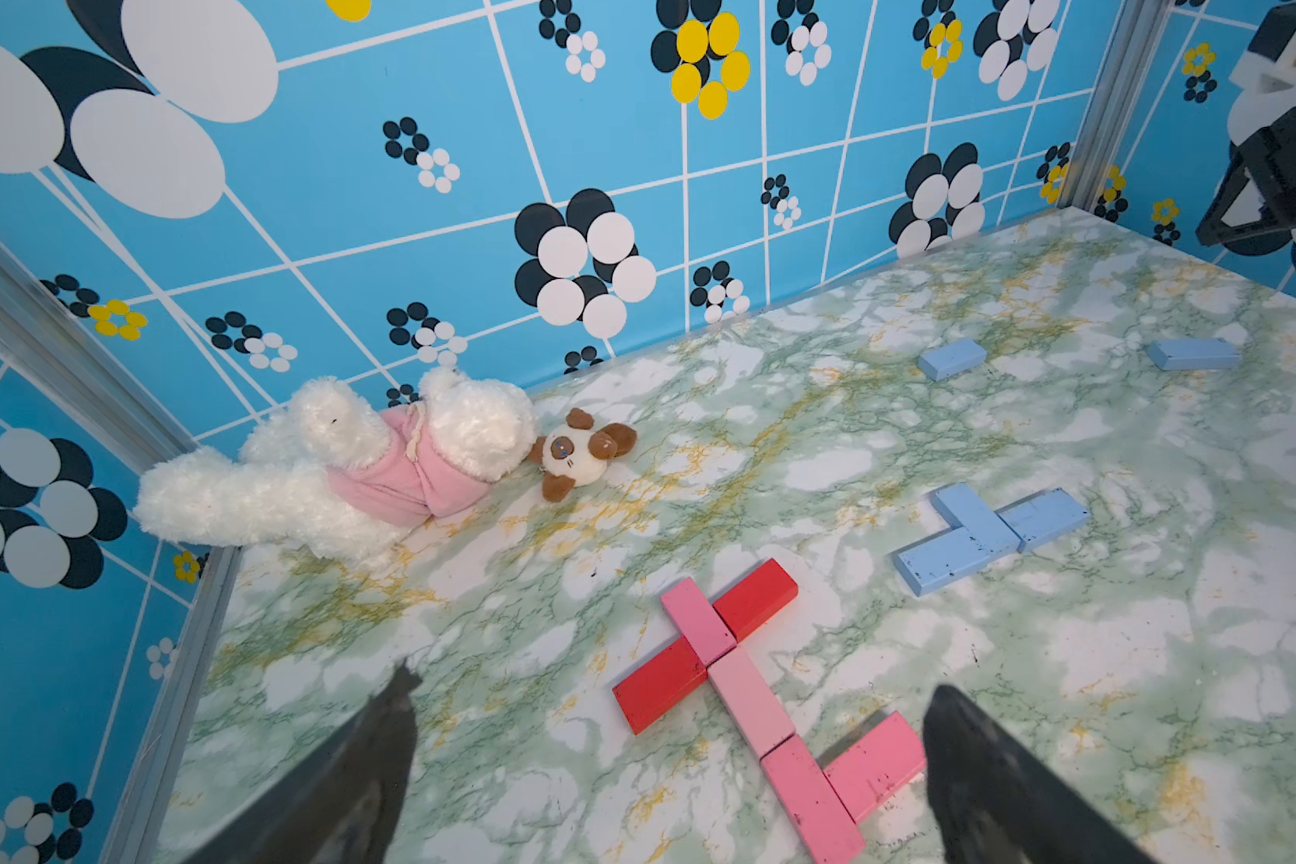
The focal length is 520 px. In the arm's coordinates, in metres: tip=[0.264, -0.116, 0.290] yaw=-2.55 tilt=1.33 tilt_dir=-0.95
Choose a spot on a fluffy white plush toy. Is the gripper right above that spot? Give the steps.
Fluffy white plush toy: at (341, 475)
Where the gripper would land: below the image
Error right in the image ~ -0.269 m
Error up in the image ~ 0.241 m
Image right, in the arm's axes = (cos(yaw), sin(yaw)) = (cos(-2.55), sin(-2.55)) = (-0.830, -0.558)
Image up, in the arm's axes = (-sin(yaw), cos(yaw)) = (0.558, -0.830)
Move = error right * image right + error up * image up = -0.269 * (-0.830, -0.558) + 0.241 * (0.558, -0.830) = (0.358, -0.050) m
New position = tip + move = (0.264, -0.116) + (0.358, -0.050) = (0.622, -0.166) m
Distance to move = sqrt(0.358**2 + (-0.050)**2) = 0.361 m
Lined up (within 0.02 m)? 0.361 >= 0.02, so no
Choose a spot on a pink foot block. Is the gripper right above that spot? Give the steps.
Pink foot block: at (880, 763)
Where the gripper would land: below the image
Error right in the image ~ 0.098 m
Error up in the image ~ 0.070 m
Image right, in the arm's axes = (cos(yaw), sin(yaw)) = (cos(-2.55), sin(-2.55)) = (-0.830, -0.558)
Image up, in the arm's axes = (-sin(yaw), cos(yaw)) = (0.558, -0.830)
Move = error right * image right + error up * image up = 0.098 * (-0.830, -0.558) + 0.070 * (0.558, -0.830) = (-0.042, -0.113) m
New position = tip + move = (0.264, -0.116) + (-0.042, -0.113) = (0.222, -0.229) m
Distance to move = sqrt((-0.042)**2 + (-0.113)**2) = 0.121 m
Lined up (within 0.02 m)? 0.121 >= 0.02, so no
